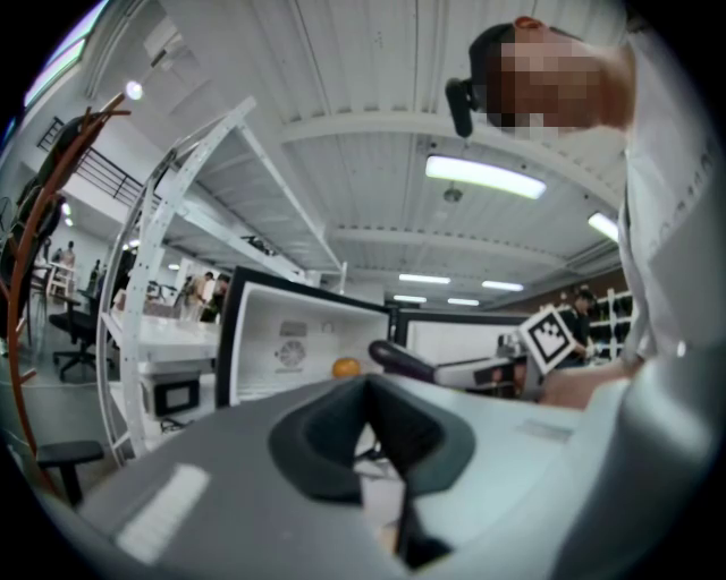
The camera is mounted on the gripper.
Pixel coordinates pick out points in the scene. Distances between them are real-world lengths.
The direct distance between the spot at pixel (402, 330) and the spot at pixel (395, 220) works out to 8 feet.
Checking the spot at pixel (453, 154) against the spot at pixel (306, 205), the farther from the camera turns out to be the spot at pixel (306, 205).
The camera is separated from the spot at pixel (322, 159) by 5 feet.
The depth of the spot at pixel (389, 164) is 5 feet.
From the lens, the spot at pixel (395, 220) is about 8 feet away.
Of the two, the spot at pixel (402, 330) and the spot at pixel (445, 165), the farther is the spot at pixel (445, 165).
distance from the spot at pixel (306, 205) to the spot at pixel (453, 154) is roughly 6 feet
distance from the spot at pixel (445, 165) to the spot at pixel (322, 159) is roughly 4 feet
